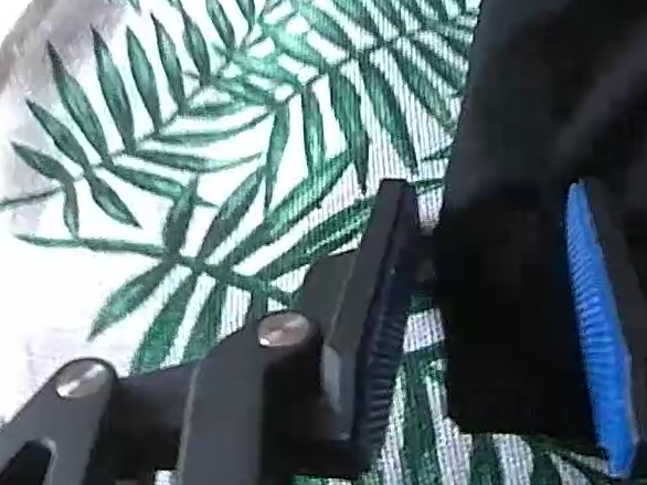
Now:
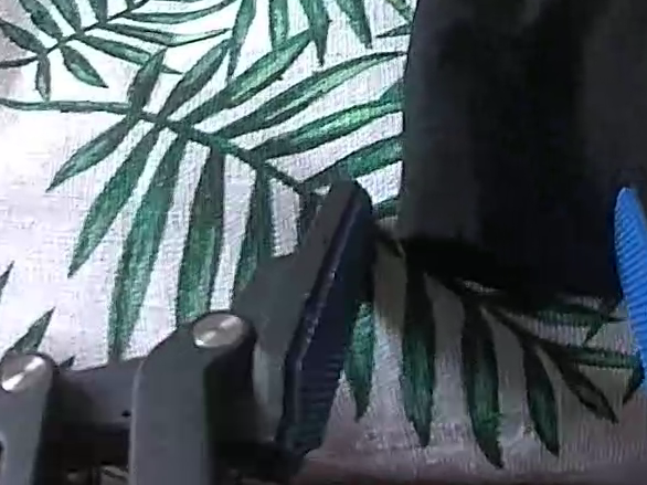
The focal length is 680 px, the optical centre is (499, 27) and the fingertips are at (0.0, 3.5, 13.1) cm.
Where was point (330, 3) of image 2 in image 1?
[369, 119]
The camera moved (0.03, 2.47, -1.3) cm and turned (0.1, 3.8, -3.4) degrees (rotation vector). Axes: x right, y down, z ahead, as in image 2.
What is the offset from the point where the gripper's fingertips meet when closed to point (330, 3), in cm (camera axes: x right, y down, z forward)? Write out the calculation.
Match in image 1: (369, 119)
Lens distortion: small
With the camera's turn undone = (369, 119) rotated by (-0.1, -3.8, 3.4) degrees = (316, 112)
Parallax in y = 112 - 3 = 109 px
Pixels from centre = 112 - 27 = 85 px
Depth = (focal length * move down - pixels from centre * move ahead) / parallax = (680 * 2.47 - 85 * (-1.3)) / 109 = (1679.6 - (-110.5)) / 109 = 1790.1 / 109 = 16.4 cm
Right of the camera = (x - centre x) * depth / focal length = (330 - 499) * 16.4 / 680 = -4.1 cm
Down from the camera = (y - centre y) * depth / focal length = (3 - 27) * 16.4 / 680 = -0.6 cm
From the fingertips = (right, down, depth) - fingertips = (-4.1, -0.6, 16.4) - (0.0, 3.5, 13.1) = (-4.1, -4.1, 3.3) cm
If I closed now, would that point be between the fingertips? no
